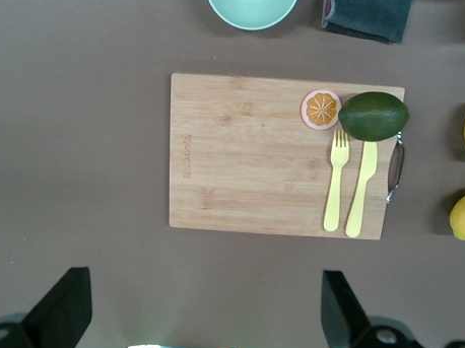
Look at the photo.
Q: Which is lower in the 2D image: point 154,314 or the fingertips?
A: point 154,314
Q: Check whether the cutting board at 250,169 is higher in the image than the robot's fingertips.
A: yes
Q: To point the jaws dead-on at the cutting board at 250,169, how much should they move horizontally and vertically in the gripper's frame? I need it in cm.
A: 3.6 to the right, 3.8 down
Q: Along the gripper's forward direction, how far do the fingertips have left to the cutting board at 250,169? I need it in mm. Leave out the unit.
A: 417
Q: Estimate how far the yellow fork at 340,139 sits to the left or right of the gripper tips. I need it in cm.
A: 16.3 to the right
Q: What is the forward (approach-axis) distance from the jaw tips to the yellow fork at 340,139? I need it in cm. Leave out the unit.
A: 39.8
